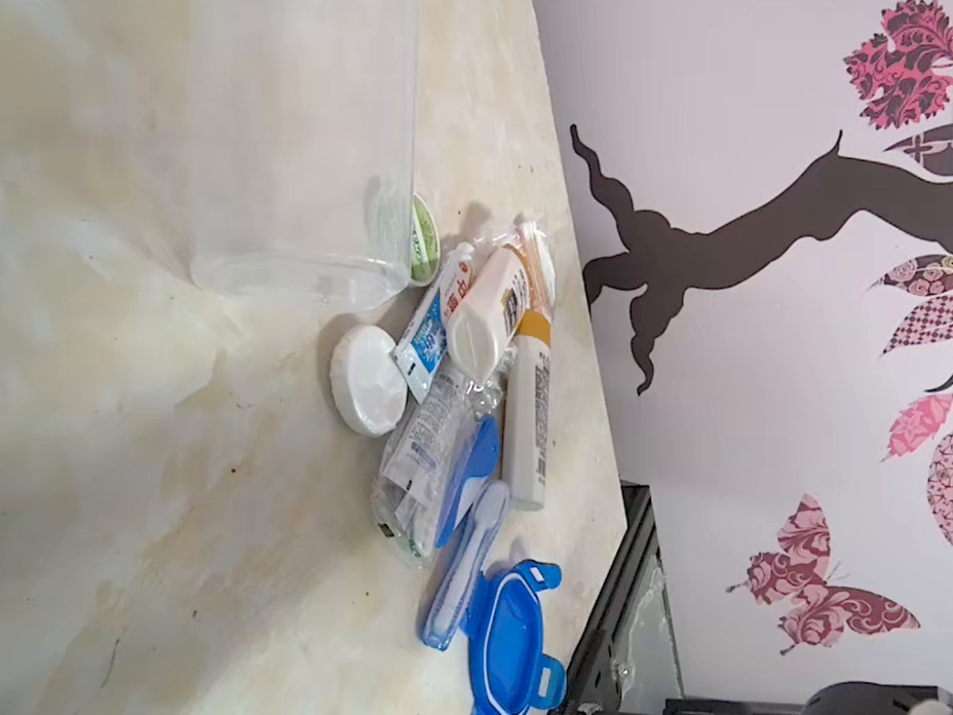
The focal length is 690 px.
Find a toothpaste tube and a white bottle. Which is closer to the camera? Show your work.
Toothpaste tube: pixel (419, 350), depth: about 33.5 cm
White bottle: pixel (529, 393), depth: about 44.2 cm
Comparison: 33.5 < 44.2
Answer: toothpaste tube
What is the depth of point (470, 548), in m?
0.374
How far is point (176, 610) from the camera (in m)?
0.219
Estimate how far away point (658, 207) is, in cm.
66.6
